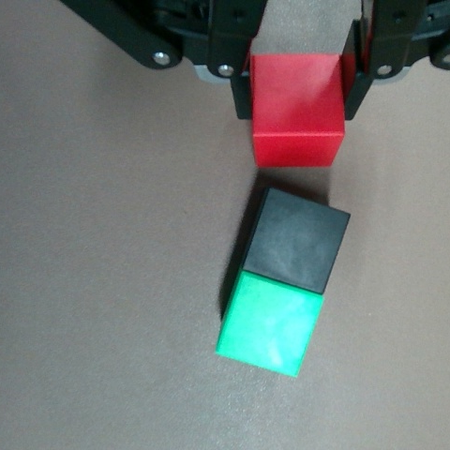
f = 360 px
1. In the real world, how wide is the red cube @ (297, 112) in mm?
~34 mm
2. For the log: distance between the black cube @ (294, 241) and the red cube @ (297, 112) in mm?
~52 mm
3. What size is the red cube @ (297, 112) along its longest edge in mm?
~48 mm
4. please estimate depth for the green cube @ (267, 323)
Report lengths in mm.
~153 mm
